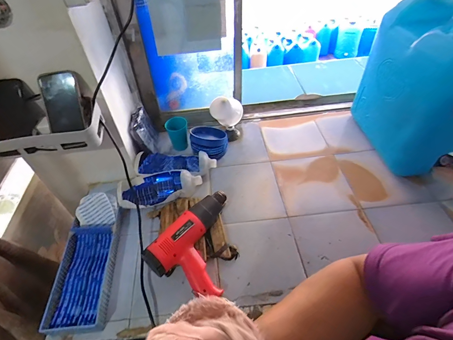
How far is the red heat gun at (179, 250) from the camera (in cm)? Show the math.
Endpoints: (218, 191), (218, 296)
Real size ≈ 25.1 cm
Apparent size = 296 - 191 = 105 px
Focal length ≈ 270 px
Distance = focal length × real size / apparent size = 270 × 25.1 / 105 = 64.5 cm
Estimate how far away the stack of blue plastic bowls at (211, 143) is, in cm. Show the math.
Endpoints: (190, 143), (228, 143)
Real size ≈ 12.7 cm
Apparent size = 228 - 190 = 38 px
Distance = focal length × real size / apparent size = 270 × 12.7 / 38 = 90.2 cm
